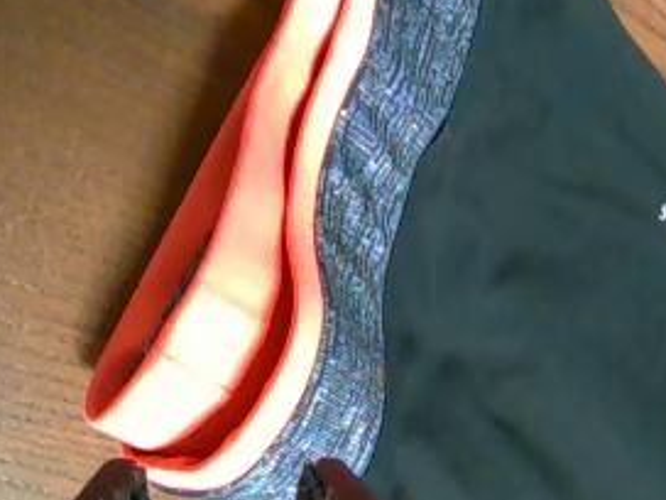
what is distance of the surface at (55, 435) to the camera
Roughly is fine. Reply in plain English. The surface at (55, 435) sits 20 centimeters from the camera.
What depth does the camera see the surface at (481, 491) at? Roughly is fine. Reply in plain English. From the lens, the surface at (481, 491) is about 26 centimeters away.
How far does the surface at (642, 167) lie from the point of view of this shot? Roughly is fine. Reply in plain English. The scene depth at the surface at (642, 167) is 29 centimeters.
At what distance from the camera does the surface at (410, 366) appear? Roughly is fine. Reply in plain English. The surface at (410, 366) has a depth from the camera of 25 centimeters.
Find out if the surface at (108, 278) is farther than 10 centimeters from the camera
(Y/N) Y
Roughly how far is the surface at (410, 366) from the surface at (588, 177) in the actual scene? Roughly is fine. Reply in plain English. The surface at (410, 366) and the surface at (588, 177) sit about 10 centimeters from each other.
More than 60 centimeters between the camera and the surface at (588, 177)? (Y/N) N
